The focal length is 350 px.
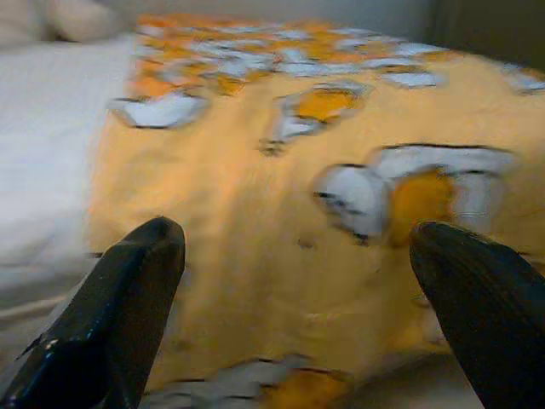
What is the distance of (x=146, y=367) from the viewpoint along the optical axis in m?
0.073

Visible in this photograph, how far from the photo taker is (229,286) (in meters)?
0.392

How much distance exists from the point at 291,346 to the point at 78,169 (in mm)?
352

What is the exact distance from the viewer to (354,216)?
1.375ft

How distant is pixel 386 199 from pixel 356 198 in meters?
0.041

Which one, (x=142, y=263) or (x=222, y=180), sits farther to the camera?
(x=222, y=180)

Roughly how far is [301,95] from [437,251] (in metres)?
0.534

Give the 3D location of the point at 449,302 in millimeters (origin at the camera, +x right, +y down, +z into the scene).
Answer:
(43, 25, 85)

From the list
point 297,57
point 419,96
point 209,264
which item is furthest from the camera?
point 297,57

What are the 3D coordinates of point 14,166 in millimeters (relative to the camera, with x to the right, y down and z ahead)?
(-327, -45, 444)

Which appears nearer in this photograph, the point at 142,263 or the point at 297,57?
the point at 142,263

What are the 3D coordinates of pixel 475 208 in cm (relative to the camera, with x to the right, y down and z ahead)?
(28.0, 0.9, 47.9)

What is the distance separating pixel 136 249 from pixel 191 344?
372 millimetres

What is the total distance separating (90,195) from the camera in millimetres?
395

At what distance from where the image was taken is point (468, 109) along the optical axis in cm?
55.3

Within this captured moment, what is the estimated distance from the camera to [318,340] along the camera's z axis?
456 millimetres

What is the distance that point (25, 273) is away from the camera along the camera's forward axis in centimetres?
34.7

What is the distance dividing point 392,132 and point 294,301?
0.264m

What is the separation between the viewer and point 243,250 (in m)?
0.390

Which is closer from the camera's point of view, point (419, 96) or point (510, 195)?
point (510, 195)

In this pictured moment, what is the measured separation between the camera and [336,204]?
1.360 feet

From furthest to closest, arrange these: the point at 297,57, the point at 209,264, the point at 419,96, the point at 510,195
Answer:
the point at 297,57, the point at 419,96, the point at 510,195, the point at 209,264

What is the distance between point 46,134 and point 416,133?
543mm
